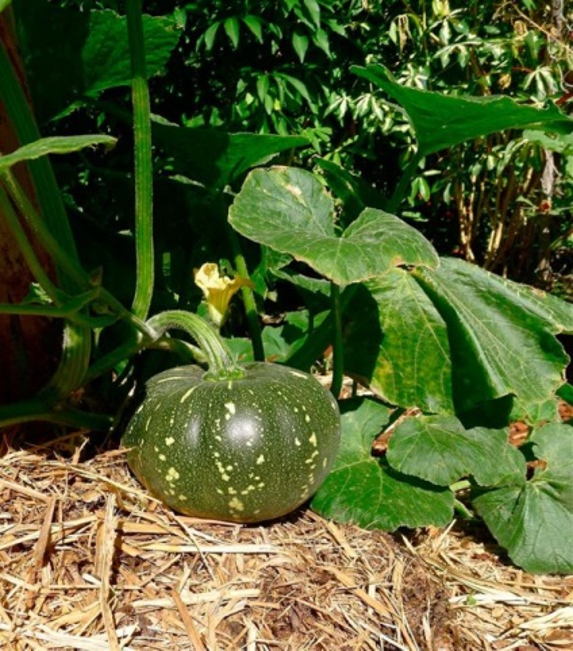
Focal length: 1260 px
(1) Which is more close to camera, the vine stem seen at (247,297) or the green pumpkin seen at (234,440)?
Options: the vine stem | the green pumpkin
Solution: the green pumpkin
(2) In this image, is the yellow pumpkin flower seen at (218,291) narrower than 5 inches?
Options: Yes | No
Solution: Yes
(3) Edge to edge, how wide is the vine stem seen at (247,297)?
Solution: 0.4 inches
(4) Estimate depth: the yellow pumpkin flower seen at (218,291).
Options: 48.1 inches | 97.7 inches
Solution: 48.1 inches
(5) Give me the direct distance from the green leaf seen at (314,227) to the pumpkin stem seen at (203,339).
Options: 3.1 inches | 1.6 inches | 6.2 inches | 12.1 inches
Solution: 6.2 inches
